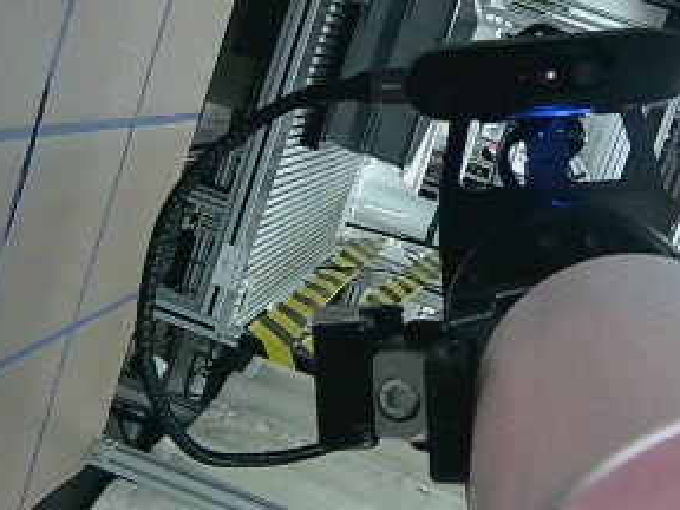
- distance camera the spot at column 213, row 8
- 1307 millimeters
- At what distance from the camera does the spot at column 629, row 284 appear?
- 177 millimeters
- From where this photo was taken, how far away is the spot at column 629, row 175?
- 311 millimeters
